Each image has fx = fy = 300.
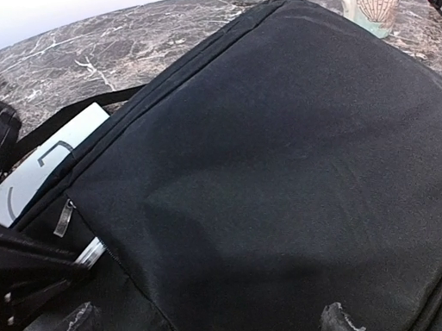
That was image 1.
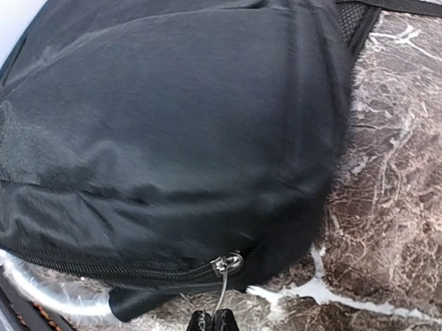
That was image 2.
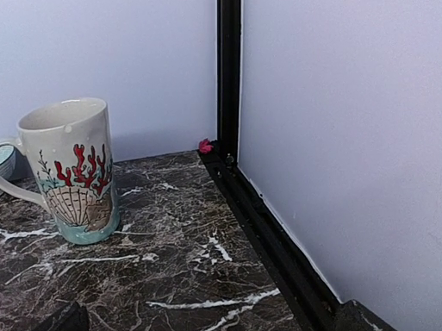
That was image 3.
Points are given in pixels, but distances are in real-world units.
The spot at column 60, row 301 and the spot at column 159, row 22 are 39 cm apart.
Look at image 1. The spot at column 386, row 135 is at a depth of 18 cm.
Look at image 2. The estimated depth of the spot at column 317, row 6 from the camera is 19 cm.
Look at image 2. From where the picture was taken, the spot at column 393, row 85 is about 20 cm away.
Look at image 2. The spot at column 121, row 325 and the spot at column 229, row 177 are 15 cm apart.
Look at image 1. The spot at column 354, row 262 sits 16 cm from the camera.
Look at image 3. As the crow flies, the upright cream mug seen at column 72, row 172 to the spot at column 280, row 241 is 24 cm.
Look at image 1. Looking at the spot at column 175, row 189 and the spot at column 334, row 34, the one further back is the spot at column 334, row 34.
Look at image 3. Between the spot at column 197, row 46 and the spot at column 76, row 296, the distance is 39 cm.
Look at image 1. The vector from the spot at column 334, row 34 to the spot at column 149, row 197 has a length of 20 cm.
